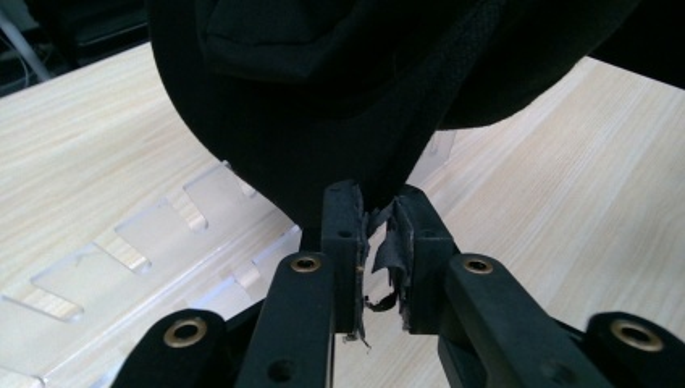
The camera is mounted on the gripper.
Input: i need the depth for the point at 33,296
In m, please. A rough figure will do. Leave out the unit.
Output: 0.23
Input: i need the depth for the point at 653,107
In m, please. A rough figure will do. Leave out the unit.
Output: 0.35
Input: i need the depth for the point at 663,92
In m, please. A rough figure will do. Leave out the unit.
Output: 0.36
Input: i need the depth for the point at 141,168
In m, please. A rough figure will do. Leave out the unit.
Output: 0.30
